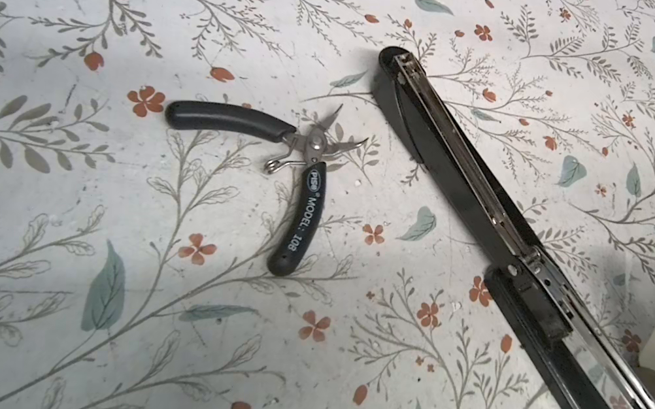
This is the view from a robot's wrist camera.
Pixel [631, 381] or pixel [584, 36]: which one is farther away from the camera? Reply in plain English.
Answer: Probably pixel [584, 36].
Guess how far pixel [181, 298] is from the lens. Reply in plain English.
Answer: Roughly 21.4 cm.
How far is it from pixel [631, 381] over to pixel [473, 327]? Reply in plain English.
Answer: About 8.3 cm, straight-line.
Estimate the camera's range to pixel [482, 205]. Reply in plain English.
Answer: That's 22.9 cm.
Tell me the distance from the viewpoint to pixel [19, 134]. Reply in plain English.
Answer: Pixel [19, 134] sits about 23.5 cm away.
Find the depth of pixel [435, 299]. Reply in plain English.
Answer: Somewhere near 22.9 cm.
